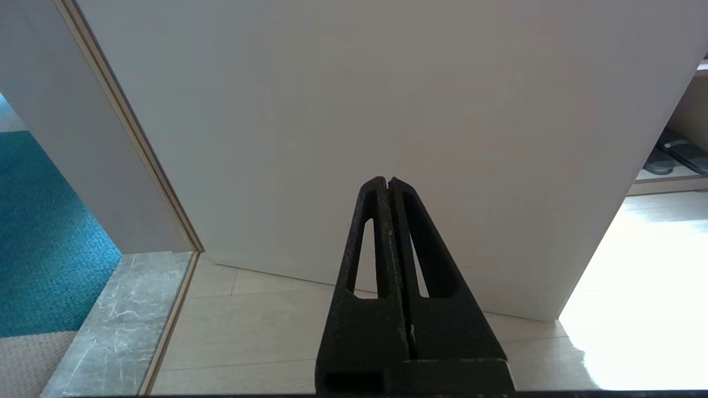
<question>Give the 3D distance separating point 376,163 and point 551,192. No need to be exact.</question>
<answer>Measured point to point, point 376,163 and point 551,192 are 31 cm apart.</answer>
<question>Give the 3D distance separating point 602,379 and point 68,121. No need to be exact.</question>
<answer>Measured point to point, point 602,379 and point 68,121 are 128 cm apart.</answer>
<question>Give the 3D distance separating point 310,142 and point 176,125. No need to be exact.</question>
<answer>Measured point to point, point 310,142 and point 176,125 are 29 cm apart.</answer>
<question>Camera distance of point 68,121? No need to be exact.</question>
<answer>The depth of point 68,121 is 79 cm.</answer>
